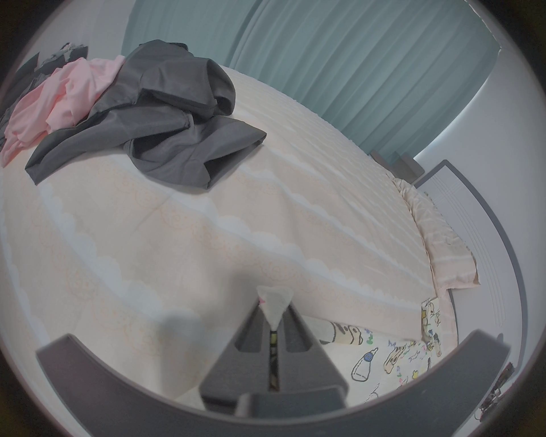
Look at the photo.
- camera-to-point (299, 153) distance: 25.1 centimeters
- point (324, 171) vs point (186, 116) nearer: Point (186, 116)
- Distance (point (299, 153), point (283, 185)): 11.5 centimeters
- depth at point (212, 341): 6.6 centimeters
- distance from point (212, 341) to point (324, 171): 28.8 centimeters
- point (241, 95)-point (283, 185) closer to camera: Point (283, 185)
